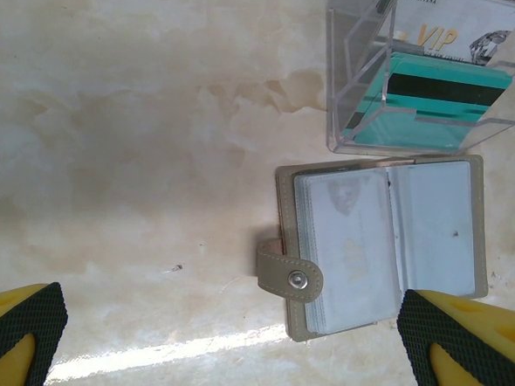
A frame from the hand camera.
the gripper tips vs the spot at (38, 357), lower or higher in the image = higher
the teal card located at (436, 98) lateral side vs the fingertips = right
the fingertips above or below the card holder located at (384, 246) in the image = below
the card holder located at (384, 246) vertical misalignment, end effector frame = down 6 centimetres
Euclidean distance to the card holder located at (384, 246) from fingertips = 16 centimetres
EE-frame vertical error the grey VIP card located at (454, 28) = up 6 centimetres
